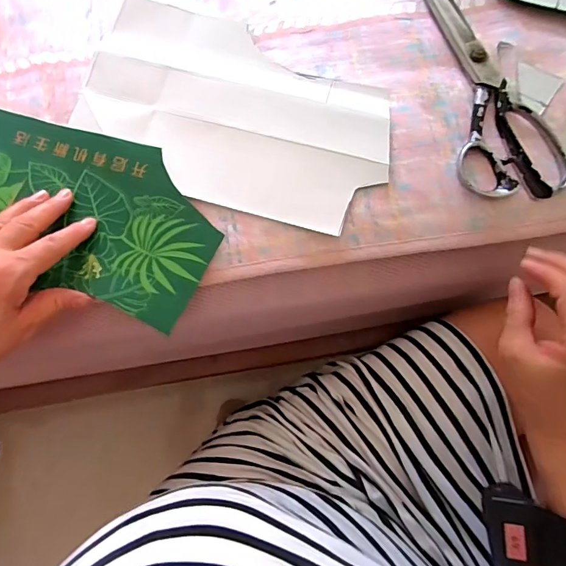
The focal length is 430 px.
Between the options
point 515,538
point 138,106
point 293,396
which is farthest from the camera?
point 293,396

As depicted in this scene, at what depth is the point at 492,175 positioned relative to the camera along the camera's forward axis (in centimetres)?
37.1

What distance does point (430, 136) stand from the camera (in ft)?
1.249

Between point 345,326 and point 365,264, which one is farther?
point 345,326

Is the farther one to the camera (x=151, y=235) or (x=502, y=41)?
(x=502, y=41)

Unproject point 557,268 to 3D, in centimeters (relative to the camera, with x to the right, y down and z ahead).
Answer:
(20.2, -1.2, 33.1)

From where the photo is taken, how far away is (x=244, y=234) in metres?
0.360

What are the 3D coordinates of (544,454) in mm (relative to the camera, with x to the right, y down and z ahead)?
(191, 125, 337)

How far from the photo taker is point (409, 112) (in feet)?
1.261

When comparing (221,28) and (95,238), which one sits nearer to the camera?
(95,238)

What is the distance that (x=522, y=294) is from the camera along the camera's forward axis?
1.147 feet

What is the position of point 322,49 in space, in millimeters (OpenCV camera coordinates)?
(37, -221, 401)

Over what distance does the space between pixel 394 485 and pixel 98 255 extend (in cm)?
32.3

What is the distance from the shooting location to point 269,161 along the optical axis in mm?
373

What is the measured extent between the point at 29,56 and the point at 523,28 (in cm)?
47.4

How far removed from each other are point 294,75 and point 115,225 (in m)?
0.211

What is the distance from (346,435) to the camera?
0.404 metres

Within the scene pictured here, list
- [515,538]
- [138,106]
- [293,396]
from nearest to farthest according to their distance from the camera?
[515,538] < [138,106] < [293,396]

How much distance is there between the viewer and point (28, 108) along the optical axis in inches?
14.84

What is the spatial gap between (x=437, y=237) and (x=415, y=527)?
0.824 ft

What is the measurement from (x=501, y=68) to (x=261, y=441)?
412 millimetres

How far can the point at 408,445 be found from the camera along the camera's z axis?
0.396 m

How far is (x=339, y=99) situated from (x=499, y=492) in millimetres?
347
